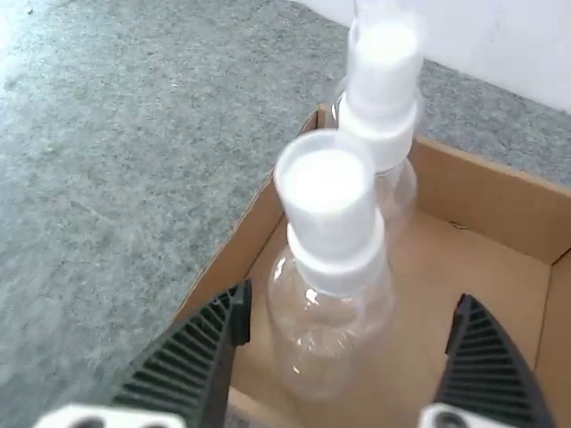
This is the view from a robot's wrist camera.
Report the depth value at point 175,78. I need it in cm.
Somewhere near 31.6 centimeters.

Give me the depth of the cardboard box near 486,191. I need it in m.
The depth is 0.217 meters.

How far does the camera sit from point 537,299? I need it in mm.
Somewhere near 222 millimeters.

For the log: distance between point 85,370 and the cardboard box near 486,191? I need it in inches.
Just about 8.8 inches.

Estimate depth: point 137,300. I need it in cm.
Approximately 21.4 centimeters.

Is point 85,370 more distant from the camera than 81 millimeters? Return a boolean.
true

